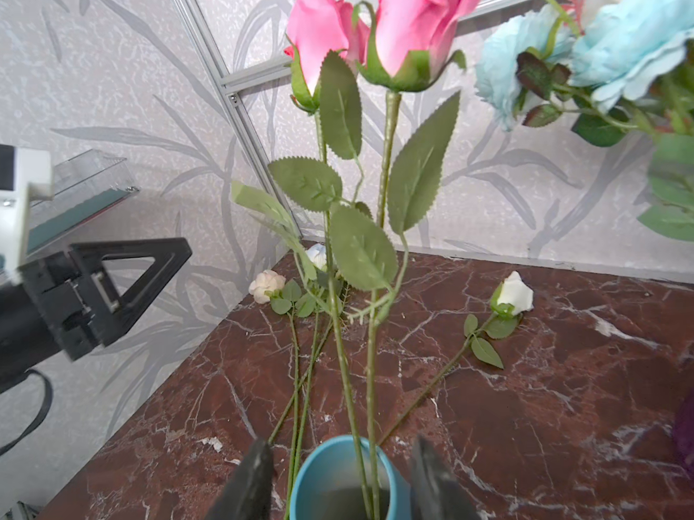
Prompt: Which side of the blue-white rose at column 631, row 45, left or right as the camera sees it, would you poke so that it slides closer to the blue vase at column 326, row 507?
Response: right

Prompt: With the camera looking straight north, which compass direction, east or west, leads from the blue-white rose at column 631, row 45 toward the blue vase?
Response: west

